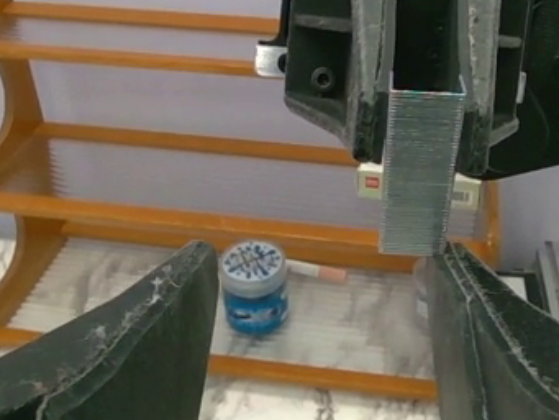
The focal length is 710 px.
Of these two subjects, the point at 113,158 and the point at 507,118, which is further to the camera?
the point at 113,158

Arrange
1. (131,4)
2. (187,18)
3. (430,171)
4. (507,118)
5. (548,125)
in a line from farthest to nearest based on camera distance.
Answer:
(131,4) → (187,18) → (548,125) → (507,118) → (430,171)

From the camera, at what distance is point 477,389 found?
9.4cm

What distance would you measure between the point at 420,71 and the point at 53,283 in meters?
0.70

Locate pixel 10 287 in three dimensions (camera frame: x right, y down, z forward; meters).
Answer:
(-0.277, 0.080, 0.779)

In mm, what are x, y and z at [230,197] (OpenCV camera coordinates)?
(-54, -15, 824)

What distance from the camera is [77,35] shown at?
0.70 m

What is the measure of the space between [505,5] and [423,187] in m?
0.08

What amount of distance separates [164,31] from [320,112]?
541 millimetres

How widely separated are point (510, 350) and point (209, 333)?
72 mm

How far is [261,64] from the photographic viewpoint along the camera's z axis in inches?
8.19

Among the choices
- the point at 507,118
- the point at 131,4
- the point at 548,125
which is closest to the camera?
the point at 507,118

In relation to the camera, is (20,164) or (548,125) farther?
(20,164)

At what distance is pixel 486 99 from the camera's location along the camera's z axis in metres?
0.12

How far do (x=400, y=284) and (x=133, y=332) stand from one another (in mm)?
689

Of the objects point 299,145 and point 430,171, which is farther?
point 299,145

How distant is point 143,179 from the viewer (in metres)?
0.82

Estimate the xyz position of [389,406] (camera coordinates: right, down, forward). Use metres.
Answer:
(0.103, 0.181, 0.661)

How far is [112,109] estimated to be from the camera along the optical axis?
0.79 metres

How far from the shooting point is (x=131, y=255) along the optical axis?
846mm

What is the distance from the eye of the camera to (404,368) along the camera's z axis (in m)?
0.69

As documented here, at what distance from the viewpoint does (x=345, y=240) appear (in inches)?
24.22

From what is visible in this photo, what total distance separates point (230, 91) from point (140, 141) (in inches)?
4.42
